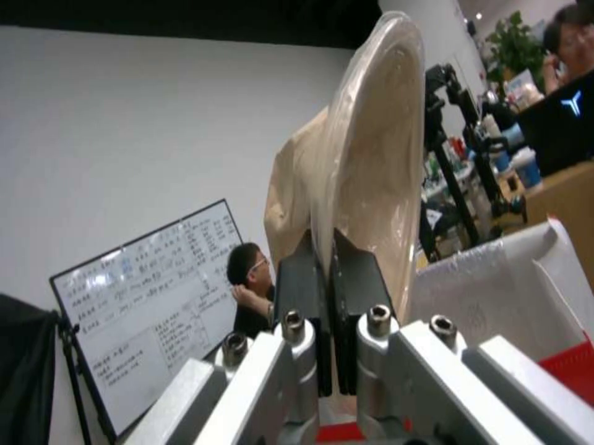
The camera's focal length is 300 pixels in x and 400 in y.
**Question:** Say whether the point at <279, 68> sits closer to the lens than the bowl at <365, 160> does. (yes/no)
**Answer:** no

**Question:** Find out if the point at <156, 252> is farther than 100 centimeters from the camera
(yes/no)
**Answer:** yes

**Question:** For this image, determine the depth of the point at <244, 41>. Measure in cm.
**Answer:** I'd estimate 399.8 centimeters.

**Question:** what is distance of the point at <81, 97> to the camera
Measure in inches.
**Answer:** About 100.0 inches.

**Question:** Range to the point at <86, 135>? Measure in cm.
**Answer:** Around 247.9 centimeters.

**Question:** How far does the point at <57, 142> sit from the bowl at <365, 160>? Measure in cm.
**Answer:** 292.3 centimeters or so.

